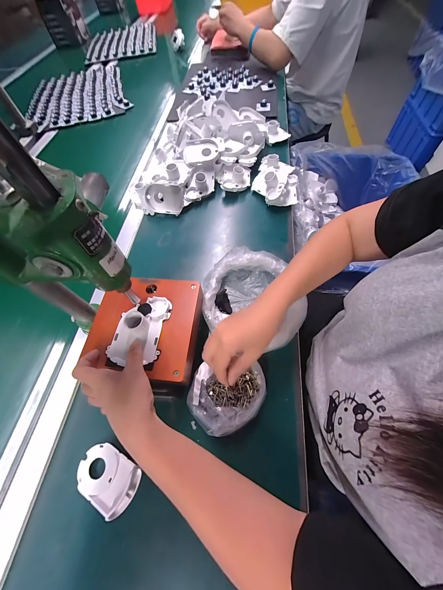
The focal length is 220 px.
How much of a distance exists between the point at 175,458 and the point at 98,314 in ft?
0.79

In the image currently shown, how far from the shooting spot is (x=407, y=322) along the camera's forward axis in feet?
0.72

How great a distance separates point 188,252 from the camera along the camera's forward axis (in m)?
0.47

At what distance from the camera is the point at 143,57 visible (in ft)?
3.23

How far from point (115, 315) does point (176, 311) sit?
94mm

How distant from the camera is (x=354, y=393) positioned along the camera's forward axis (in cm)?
24.2

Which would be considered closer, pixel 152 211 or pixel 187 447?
pixel 187 447

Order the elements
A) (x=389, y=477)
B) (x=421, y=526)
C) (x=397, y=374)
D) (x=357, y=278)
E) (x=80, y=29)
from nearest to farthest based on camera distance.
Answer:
(x=421, y=526) < (x=389, y=477) < (x=397, y=374) < (x=357, y=278) < (x=80, y=29)

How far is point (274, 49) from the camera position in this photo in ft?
2.53

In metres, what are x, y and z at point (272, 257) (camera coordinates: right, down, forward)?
(0.097, -0.070, 0.422)

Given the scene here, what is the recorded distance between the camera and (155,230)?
50.8cm

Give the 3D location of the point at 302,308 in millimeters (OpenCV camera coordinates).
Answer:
(135, 23, 371)

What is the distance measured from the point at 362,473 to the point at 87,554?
326 millimetres

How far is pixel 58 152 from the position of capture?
810 mm

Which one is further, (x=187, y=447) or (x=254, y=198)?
(x=254, y=198)

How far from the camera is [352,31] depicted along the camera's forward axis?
2.548ft

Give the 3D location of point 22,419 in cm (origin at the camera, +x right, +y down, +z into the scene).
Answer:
(-30.3, 19.0, 33.9)

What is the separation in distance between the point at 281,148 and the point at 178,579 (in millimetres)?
855

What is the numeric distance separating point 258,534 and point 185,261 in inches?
15.80

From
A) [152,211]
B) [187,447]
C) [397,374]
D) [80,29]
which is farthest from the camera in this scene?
[80,29]

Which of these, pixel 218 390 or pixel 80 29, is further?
pixel 80 29

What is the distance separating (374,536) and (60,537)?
0.34 m

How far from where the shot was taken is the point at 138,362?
0.28 meters
